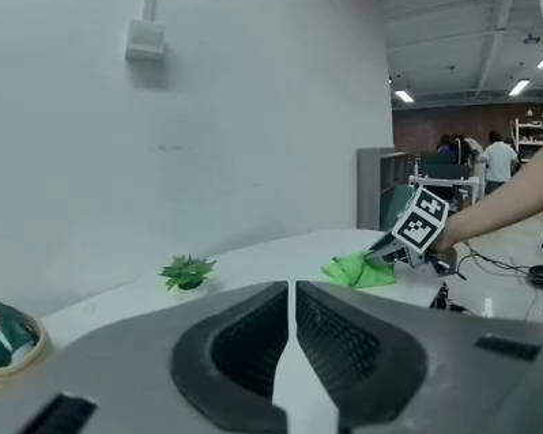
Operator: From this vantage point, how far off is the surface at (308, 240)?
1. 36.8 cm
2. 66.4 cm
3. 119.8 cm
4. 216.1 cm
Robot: 2
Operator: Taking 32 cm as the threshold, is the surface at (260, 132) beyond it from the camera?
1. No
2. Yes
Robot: 2
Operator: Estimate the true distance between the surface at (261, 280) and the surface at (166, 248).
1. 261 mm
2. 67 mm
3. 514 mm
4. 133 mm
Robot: 1
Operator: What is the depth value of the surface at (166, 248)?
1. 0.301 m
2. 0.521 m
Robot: 2
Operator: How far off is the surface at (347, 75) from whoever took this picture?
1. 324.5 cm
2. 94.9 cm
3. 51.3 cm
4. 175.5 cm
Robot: 2
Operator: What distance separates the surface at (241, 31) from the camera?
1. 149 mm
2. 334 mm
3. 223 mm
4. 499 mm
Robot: 4
